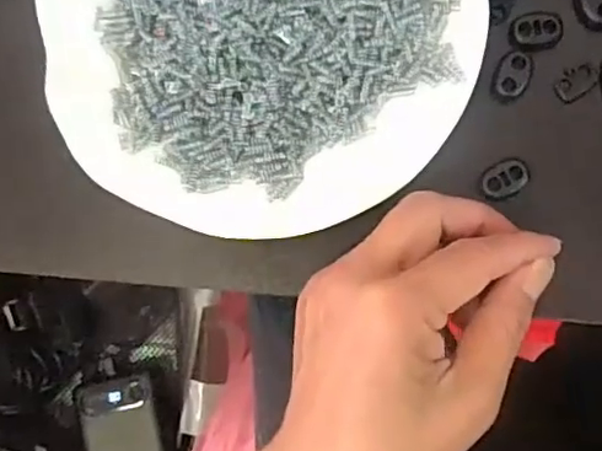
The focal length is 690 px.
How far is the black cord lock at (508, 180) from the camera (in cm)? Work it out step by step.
Endpoints: (480, 180), (529, 180)
Real size ≈ 2.0 cm
Size in pixels = 529 − 480 = 49 px
Distance = focal length × real size / size in pixels = 690 × 2.0 / 49 = 28.2 cm
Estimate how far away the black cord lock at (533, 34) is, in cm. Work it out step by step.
Endpoints: (509, 31), (563, 31)
Real size ≈ 2.3 cm
Size in pixels = 563 − 509 = 54 px
Distance = focal length × real size / size in pixels = 690 × 2.3 / 54 = 29.4 cm
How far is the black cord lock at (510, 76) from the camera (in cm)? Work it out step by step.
Endpoints: (512, 51), (512, 100)
Real size ≈ 2.1 cm
Size in pixels = 100 − 51 = 49 px
Distance = focal length × real size / size in pixels = 690 × 2.1 / 49 = 29.6 cm
